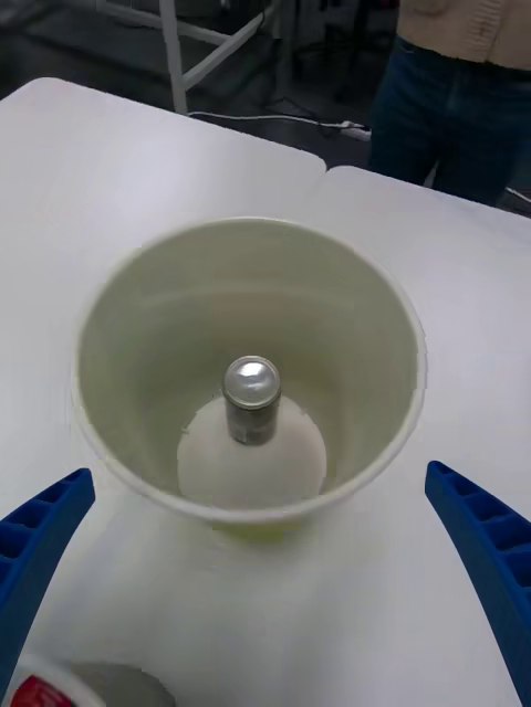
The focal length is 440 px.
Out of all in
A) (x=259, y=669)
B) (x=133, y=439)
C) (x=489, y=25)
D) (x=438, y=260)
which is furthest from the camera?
(x=489, y=25)

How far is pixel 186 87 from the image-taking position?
6.737 ft

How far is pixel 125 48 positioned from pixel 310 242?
2983mm

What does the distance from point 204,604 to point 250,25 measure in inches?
109.61

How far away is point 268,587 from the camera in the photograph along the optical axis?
390 mm

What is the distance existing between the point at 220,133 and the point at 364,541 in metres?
0.675

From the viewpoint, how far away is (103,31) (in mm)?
2672

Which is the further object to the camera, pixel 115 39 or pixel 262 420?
pixel 115 39

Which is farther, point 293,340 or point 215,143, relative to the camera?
point 215,143

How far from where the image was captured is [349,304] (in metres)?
0.321

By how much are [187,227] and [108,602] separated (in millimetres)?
329

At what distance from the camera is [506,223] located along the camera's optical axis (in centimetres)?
63.8

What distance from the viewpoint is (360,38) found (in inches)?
88.22

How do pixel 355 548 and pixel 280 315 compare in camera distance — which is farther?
pixel 355 548

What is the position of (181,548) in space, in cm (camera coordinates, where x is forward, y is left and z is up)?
(40.6, 7.7, -18.1)

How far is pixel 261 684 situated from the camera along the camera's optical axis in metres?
0.353

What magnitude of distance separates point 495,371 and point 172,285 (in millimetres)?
394

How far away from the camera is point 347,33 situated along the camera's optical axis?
248.6cm

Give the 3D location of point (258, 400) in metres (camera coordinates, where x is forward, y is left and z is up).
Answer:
(0.358, 0.005, -0.037)

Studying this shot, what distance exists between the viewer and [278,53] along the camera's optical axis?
2.542 metres

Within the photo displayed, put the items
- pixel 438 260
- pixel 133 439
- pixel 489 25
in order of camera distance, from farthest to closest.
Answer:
pixel 489 25 > pixel 438 260 > pixel 133 439

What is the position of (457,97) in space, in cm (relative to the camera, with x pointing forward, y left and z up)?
(80.7, -36.2, 48.5)

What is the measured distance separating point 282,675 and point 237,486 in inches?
6.28
